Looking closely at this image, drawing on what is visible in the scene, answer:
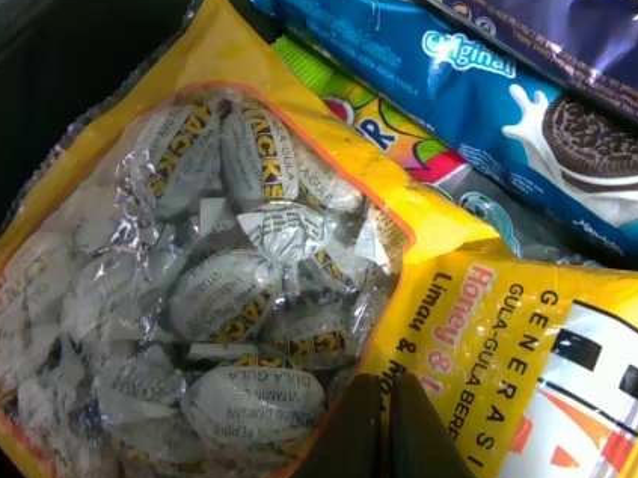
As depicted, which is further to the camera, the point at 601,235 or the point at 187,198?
the point at 601,235

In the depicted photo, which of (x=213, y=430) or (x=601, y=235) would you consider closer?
(x=213, y=430)

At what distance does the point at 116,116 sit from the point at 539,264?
103mm

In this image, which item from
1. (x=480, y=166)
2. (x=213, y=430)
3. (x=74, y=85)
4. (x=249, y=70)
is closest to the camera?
(x=213, y=430)

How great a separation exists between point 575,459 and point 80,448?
0.089 metres

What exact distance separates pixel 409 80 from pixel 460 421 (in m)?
0.108

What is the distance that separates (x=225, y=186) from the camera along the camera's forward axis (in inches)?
4.25

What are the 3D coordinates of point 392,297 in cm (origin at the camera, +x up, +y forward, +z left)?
(-1.2, 9.9, -1.5)

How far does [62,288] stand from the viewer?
10.8cm

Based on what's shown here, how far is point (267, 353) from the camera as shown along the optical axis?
9.9cm

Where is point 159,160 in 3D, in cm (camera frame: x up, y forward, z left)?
(1.7, 11.2, 3.4)

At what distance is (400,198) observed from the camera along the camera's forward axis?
0.104 m

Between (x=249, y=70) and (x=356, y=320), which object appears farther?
(x=249, y=70)

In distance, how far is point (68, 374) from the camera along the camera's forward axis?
4.01 inches

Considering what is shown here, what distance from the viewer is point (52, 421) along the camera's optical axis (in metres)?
0.100

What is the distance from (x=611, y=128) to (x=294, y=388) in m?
0.116

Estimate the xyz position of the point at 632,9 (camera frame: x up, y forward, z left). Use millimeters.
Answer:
(61, 118, -83)

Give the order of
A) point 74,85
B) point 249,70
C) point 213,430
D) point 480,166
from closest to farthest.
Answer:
point 213,430 → point 249,70 → point 74,85 → point 480,166

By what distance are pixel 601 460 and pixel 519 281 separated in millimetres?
32

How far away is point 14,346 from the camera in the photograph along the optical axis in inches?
4.20

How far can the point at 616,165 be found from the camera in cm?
13.2

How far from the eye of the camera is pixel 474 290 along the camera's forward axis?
0.091 meters

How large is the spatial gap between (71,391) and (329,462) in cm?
6.2
